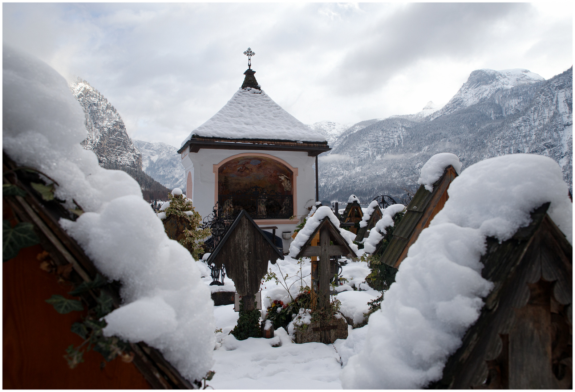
Which is the far one, the wooden grave marker near <520, 315> or the wooden cross grave marker near <324, 266>? Reply in plain English.
Answer: The wooden cross grave marker.
please estimate depth for point <453, 329>
Reply in plain English.
Answer: It's 92.4 centimetres away.
Depth reading at point <45, 139>? Reply in plain English.
Answer: The camera is 90.1 centimetres from point <45, 139>.
I want to know how far the wooden cross grave marker near <324, 266> is from the wooden grave marker near <520, 315>. Reply in plain English.
Answer: Approximately 215.6 centimetres.
How far is point <31, 141> from me, looking through this camera? Reply in plain English.
Answer: Around 88.4 centimetres.
Depth of point <442, 290> from the viewer? Reply in plain English.
Answer: It's about 93.8 centimetres away.
